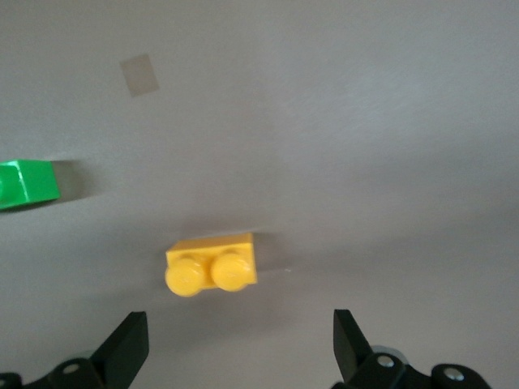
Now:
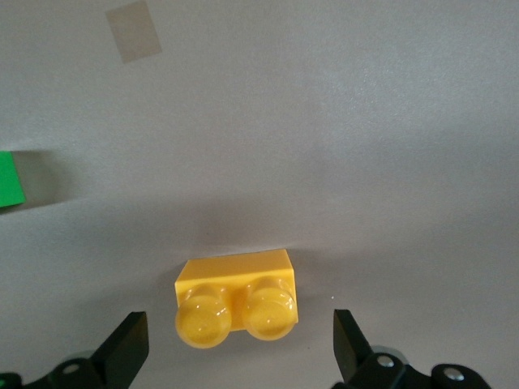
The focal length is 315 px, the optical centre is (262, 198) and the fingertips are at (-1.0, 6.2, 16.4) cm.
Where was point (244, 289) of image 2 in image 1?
[215, 257]
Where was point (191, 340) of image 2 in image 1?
[176, 287]
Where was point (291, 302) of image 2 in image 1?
[248, 266]
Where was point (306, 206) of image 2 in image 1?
[265, 200]
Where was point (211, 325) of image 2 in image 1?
[190, 277]
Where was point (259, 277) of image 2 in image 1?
[226, 248]
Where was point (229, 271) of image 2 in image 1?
[206, 245]
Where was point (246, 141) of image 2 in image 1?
[221, 152]
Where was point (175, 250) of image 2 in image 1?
[168, 233]
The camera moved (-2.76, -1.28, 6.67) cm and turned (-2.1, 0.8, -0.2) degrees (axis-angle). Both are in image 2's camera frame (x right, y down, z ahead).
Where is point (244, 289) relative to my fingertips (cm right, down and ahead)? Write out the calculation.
In image 1: (215, 257)
Lens distortion: small
With the camera's turn undone = (215, 257) rotated by (2.1, -0.8, 0.2) degrees = (211, 245)
Parallax in y = 245 - 289 = -44 px
Pixels from centre = 245 - 198 = 47 px
Depth = (focal length * move down - pixels from centre * move ahead) / parallax = (315 * (-1.28) - 47 * 6.67) / (-44) = (-403.2 - 313.49) / (-44) = -716.69 / (-44) = 16.3 cm
Right of the camera = (x - centre x) * depth / focal length = (244 - 262) * 16.3 / 315 = -0.9 cm
Down from the camera = (y - centre y) * depth / focal length = (289 - 198) * 16.3 / 315 = 4.7 cm
From the fingertips = (right, down, depth) - fingertips = (-0.9, 4.7, 16.3) - (-1.0, 6.2, 16.4) = (0.1, -1.5, -0.1) cm
Is that point where the fingertips would close? maybe
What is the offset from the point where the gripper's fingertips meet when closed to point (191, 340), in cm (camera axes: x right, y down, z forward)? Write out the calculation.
In image 1: (176, 287)
Lens distortion: small
With the camera's turn undone = (176, 287) rotated by (2.1, -0.8, 0.2) degrees = (172, 275)
Parallax in y = 275 - 340 = -65 px
Pixels from centre = 275 - 198 = 77 px
Depth = (focal length * move down - pixels from centre * move ahead) / parallax = (315 * (-1.28) - 77 * 6.67) / (-65) = (-403.2 - 513.59) / (-65) = -916.79 / (-65) = 14.1 cm
Right of the camera = (x - centre x) * depth / focal length = (191 - 262) * 14.1 / 315 = -3.2 cm
Down from the camera = (y - centre y) * depth / focal length = (340 - 198) * 14.1 / 315 = 6.4 cm
From the fingertips = (right, down, depth) - fingertips = (-3.2, 6.4, 14.1) - (-1.0, 6.2, 16.4) = (-2.2, 0.2, -2.3) cm
Is that point where the fingertips would close? maybe
